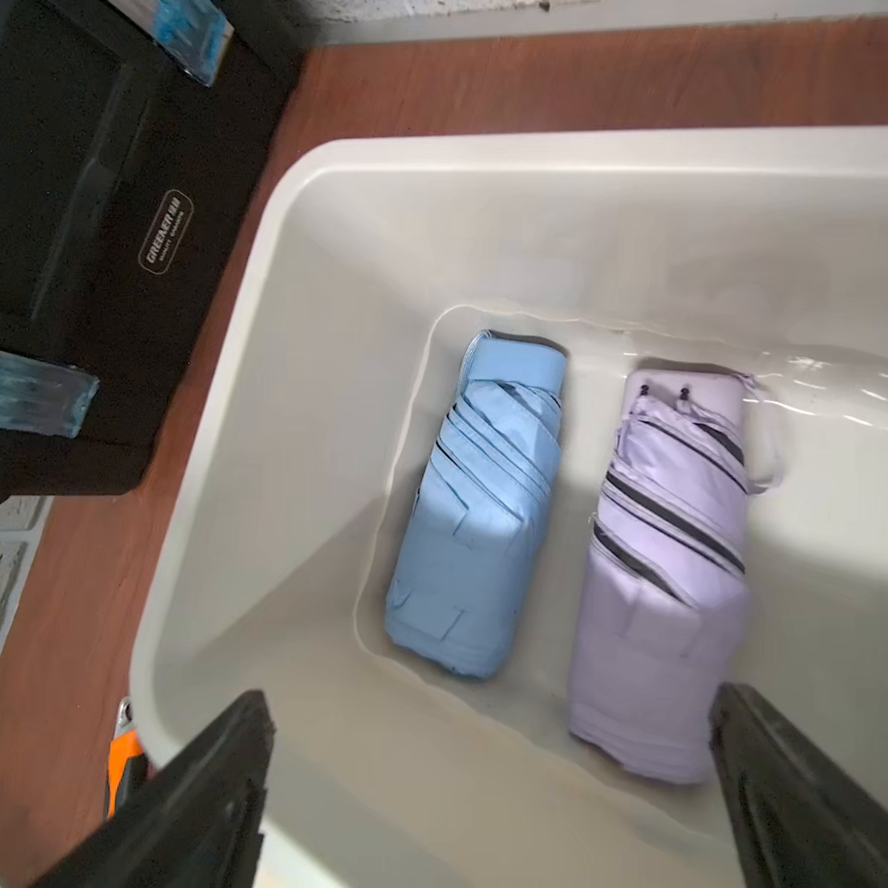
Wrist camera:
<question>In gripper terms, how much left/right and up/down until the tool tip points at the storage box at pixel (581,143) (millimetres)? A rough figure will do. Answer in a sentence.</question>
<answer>Before approaching the storage box at pixel (581,143), the arm must first move 23 mm to the right and 94 mm up.</answer>
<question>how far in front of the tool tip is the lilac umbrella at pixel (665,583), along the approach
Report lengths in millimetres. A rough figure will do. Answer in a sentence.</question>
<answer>Looking down the gripper's axis, the fingertips are behind the lilac umbrella at pixel (665,583) by 97 mm.</answer>
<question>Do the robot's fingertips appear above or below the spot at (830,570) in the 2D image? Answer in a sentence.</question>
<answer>The robot's fingertips appear below the spot at (830,570) in the 2D image.</answer>
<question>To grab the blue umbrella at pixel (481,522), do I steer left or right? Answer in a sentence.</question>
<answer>Aligning the TCP with the blue umbrella at pixel (481,522) requires a shift to the left.</answer>
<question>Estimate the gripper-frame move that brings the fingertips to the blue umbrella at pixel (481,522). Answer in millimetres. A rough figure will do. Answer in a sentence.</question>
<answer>You'd move 10 mm to the left, 58 mm down and 140 mm forward.</answer>
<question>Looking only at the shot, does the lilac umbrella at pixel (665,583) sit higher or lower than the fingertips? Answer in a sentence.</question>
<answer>The lilac umbrella at pixel (665,583) is higher in the shot.</answer>
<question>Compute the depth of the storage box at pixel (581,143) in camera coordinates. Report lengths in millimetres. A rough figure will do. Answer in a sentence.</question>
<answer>In this image, the depth of the storage box at pixel (581,143) is roughly 146 mm.</answer>
